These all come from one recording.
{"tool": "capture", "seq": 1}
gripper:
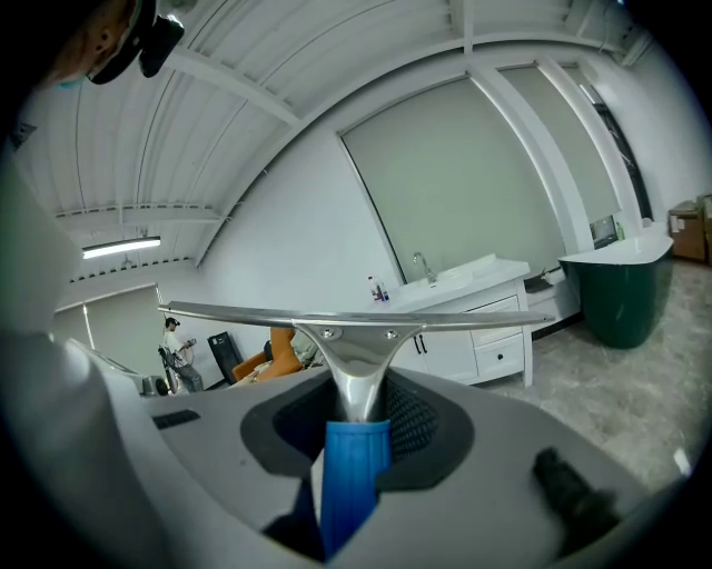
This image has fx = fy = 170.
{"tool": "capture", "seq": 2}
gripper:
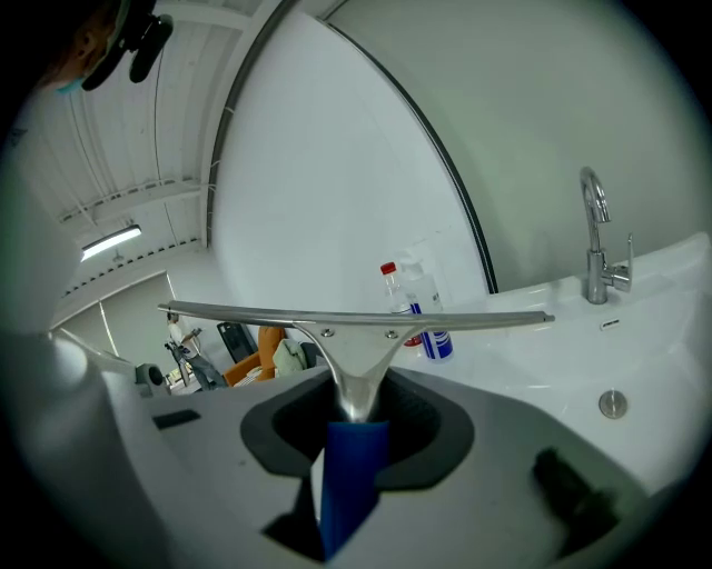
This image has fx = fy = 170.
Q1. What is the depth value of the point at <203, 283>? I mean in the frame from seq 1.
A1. 3.11 m.

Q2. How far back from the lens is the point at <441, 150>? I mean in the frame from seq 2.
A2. 0.44 m.

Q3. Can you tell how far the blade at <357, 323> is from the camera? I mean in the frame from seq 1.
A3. 0.11 m.

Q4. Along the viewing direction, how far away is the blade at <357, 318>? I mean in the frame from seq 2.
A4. 0.12 m.

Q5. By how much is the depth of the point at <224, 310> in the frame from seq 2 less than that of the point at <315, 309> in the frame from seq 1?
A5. 1.75 m.

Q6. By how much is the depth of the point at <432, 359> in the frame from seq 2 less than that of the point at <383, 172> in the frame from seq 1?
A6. 1.11 m.

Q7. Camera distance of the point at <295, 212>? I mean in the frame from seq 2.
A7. 0.75 m.

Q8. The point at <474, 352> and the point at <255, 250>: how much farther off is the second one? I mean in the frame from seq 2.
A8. 0.93 m.

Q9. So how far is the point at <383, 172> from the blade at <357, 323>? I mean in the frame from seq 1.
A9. 1.73 m.

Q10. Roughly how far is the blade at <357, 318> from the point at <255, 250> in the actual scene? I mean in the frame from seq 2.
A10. 1.41 m.

